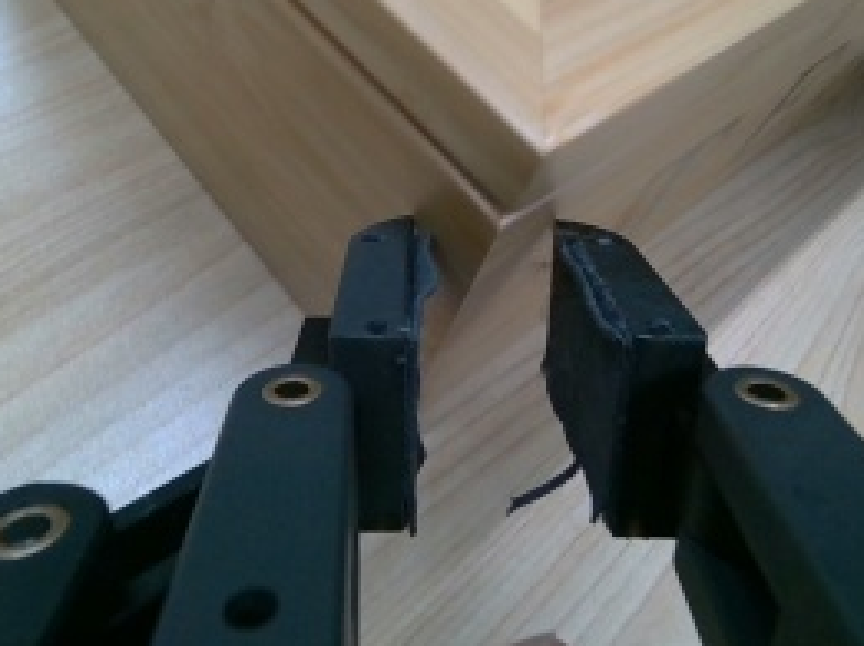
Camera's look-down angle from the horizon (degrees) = 60
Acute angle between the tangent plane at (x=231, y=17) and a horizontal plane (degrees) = 88
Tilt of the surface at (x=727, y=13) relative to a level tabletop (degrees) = 3
